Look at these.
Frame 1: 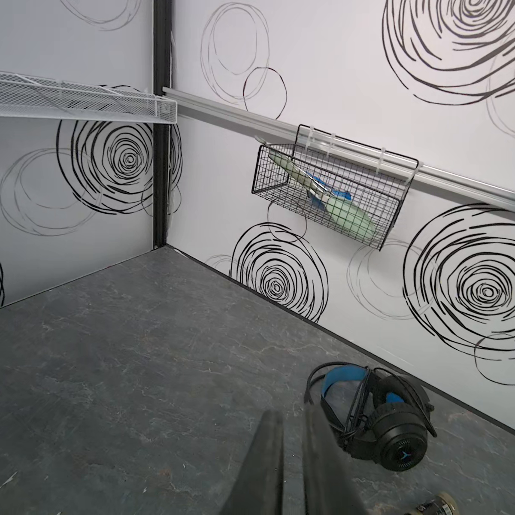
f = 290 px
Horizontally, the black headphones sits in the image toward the right.
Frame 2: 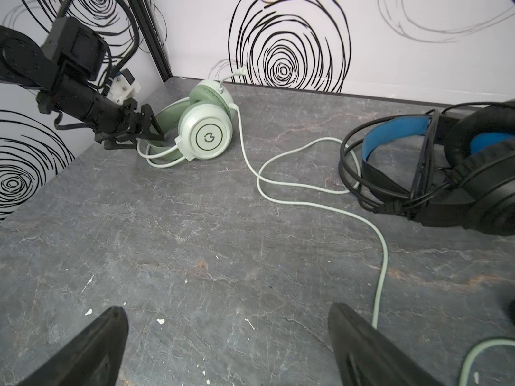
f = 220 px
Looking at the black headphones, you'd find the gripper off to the left in this shot.
